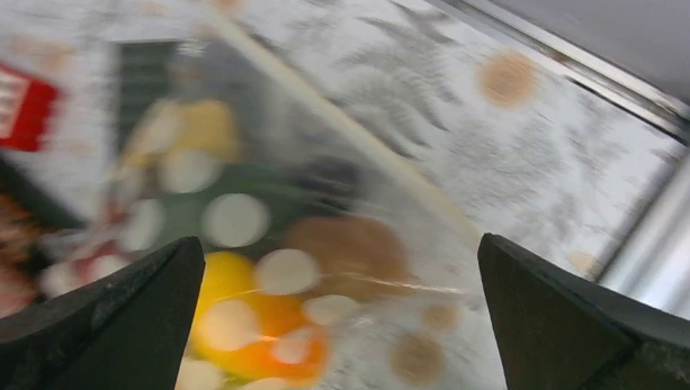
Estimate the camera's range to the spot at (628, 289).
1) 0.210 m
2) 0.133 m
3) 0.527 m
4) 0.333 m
4)
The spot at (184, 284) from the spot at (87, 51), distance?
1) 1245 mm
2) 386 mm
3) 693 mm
2)
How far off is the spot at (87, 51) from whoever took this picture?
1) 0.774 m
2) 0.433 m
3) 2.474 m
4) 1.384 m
2)
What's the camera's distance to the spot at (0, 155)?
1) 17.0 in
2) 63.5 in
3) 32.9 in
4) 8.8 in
1)
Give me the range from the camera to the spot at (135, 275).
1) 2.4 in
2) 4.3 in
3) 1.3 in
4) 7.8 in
2)
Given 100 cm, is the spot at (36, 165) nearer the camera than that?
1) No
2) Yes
2)
